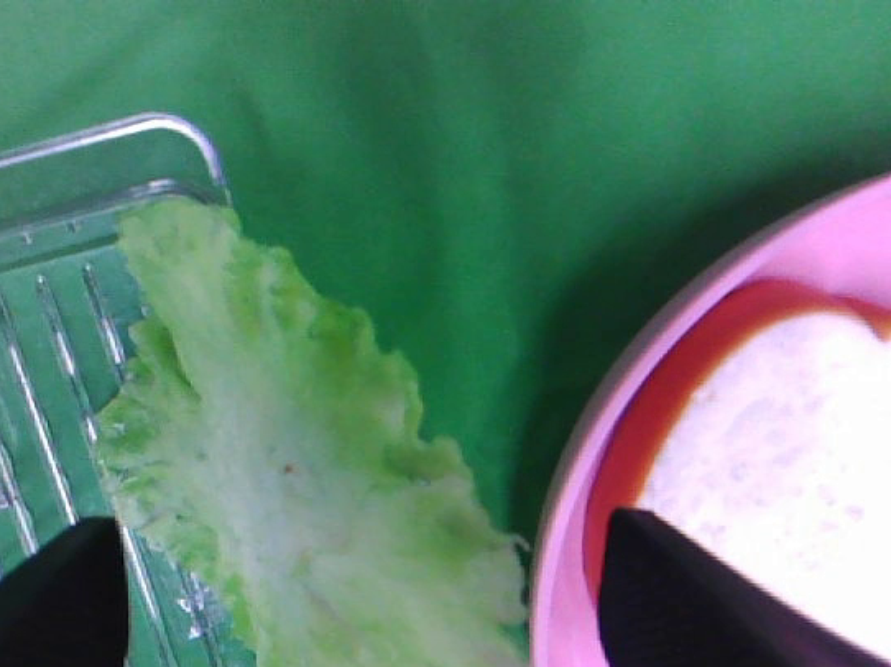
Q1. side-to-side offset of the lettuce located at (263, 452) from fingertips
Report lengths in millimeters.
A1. left by 17 mm

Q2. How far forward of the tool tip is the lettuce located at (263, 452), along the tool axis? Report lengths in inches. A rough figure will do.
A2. ~1 in

